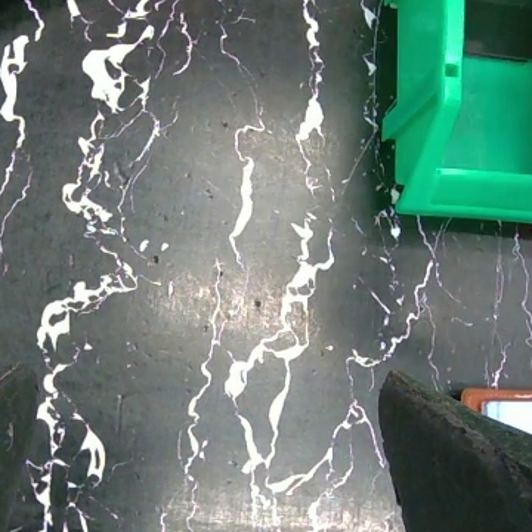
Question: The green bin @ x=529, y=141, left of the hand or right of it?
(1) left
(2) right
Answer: 2

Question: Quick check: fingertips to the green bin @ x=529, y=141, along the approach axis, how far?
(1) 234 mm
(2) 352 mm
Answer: 1

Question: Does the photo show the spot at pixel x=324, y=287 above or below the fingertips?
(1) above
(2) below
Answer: 1

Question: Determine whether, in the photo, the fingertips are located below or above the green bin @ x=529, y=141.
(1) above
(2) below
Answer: 2

